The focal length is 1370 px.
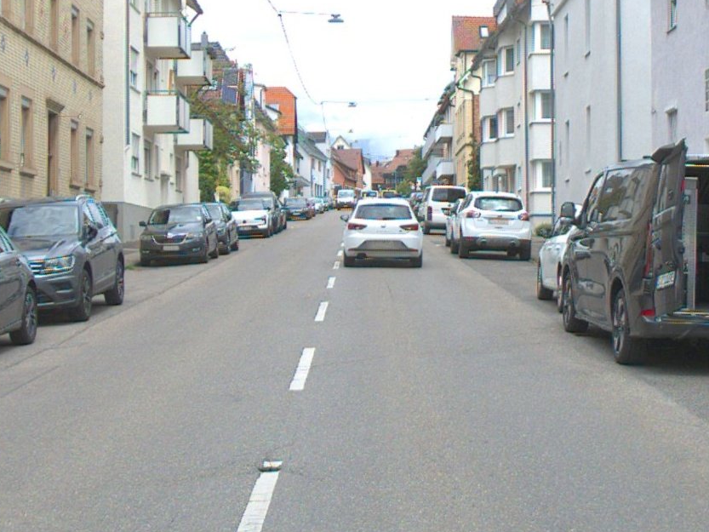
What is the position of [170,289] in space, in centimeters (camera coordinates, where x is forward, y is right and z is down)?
(2493, -332, 41)

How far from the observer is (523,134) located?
198 feet

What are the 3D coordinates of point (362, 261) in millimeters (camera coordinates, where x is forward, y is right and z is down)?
(31670, 170, -92)

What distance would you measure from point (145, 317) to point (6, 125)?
14.2 m

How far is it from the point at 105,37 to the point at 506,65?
891 inches

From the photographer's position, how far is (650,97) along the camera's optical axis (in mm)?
36401

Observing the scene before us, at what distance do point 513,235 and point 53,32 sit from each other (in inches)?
517

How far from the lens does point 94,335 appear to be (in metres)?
16.7

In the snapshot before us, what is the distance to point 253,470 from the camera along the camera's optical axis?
801 centimetres

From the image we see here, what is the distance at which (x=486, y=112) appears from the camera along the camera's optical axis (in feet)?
234

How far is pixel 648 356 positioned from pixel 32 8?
2416 centimetres

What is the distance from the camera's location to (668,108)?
29599mm

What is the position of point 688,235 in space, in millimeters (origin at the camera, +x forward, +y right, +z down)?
(12920, 3160, -274)

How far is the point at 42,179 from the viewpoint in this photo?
34596mm

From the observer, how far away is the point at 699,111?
27.0m

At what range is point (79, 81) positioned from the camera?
3896 cm
